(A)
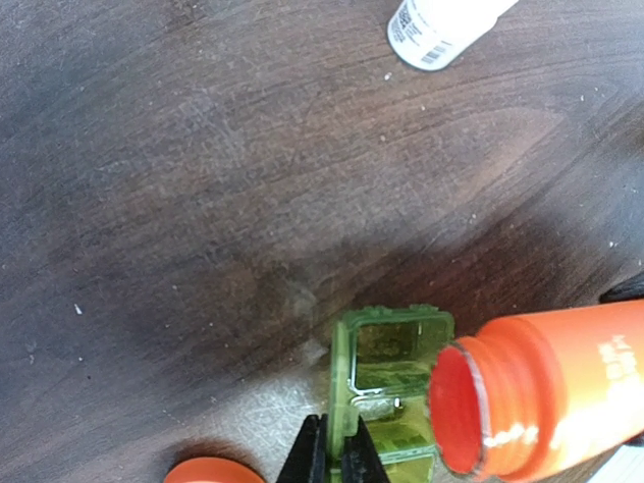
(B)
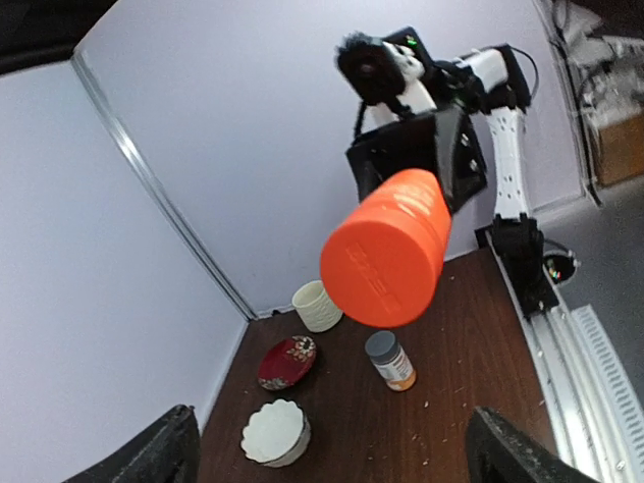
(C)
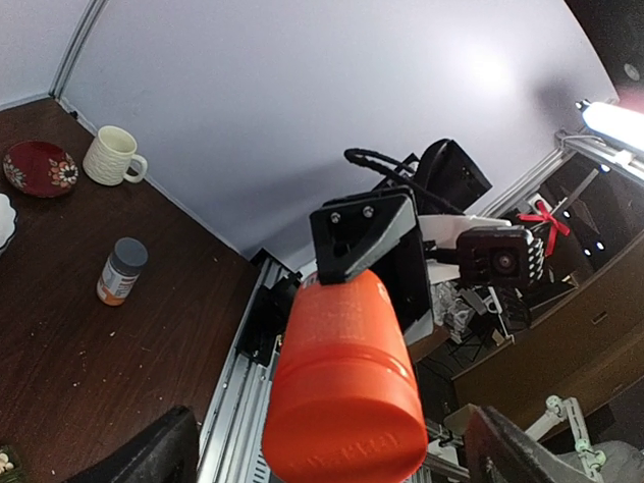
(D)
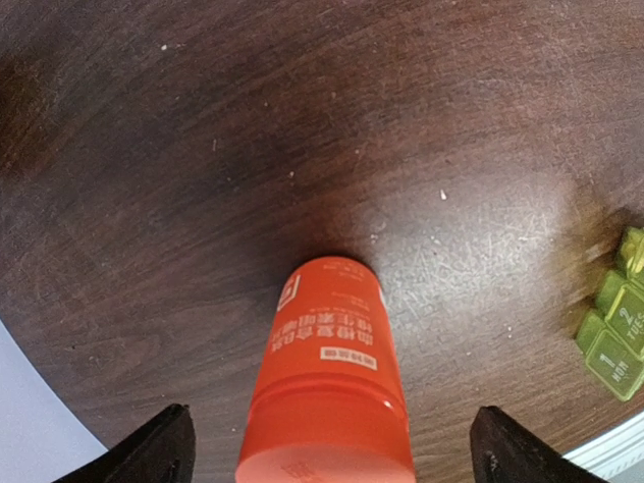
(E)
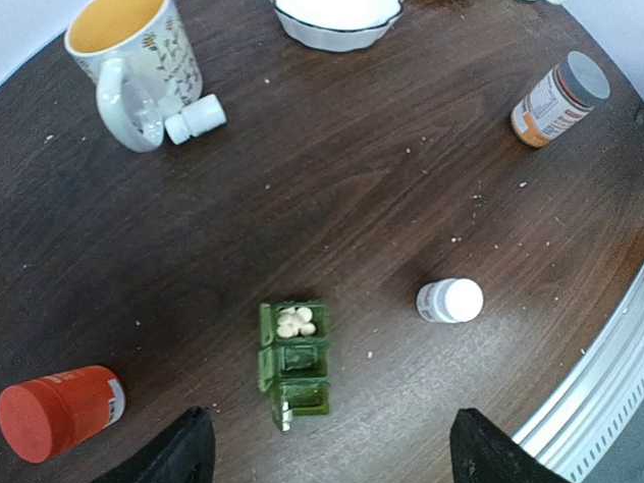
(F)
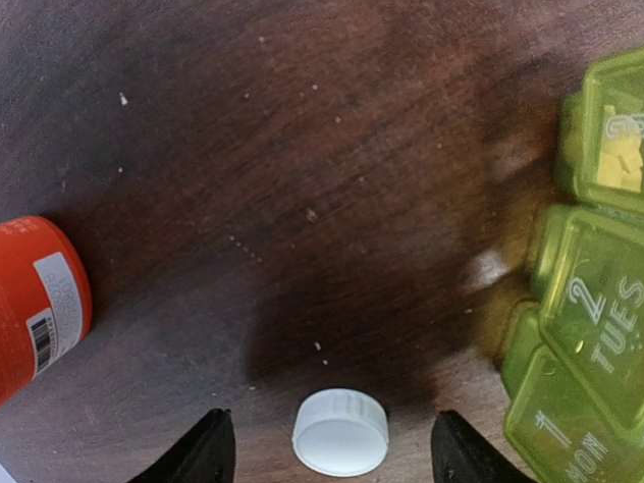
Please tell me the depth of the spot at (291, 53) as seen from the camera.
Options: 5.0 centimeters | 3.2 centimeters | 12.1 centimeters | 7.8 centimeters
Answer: 7.8 centimeters
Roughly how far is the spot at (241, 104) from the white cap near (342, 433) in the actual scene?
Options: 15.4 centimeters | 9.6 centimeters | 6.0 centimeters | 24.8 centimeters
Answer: 9.6 centimeters
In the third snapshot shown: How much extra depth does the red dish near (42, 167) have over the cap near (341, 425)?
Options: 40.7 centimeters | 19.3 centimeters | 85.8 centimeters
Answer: 40.7 centimeters
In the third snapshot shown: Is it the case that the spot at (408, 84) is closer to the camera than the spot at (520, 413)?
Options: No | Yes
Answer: Yes
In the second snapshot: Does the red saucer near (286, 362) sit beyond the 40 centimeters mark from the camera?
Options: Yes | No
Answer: Yes
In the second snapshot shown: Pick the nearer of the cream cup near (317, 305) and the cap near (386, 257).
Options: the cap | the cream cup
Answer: the cap
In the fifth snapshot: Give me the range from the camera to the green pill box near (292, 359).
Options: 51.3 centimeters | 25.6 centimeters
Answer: 25.6 centimeters
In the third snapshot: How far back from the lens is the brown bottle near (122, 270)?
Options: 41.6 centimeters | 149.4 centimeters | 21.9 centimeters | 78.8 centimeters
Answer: 41.6 centimeters
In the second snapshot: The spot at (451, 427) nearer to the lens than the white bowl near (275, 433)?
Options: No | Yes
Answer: Yes
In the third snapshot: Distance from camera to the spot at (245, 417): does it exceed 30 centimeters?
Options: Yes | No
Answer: Yes
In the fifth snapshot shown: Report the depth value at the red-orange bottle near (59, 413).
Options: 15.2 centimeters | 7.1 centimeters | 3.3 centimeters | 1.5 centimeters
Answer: 15.2 centimeters
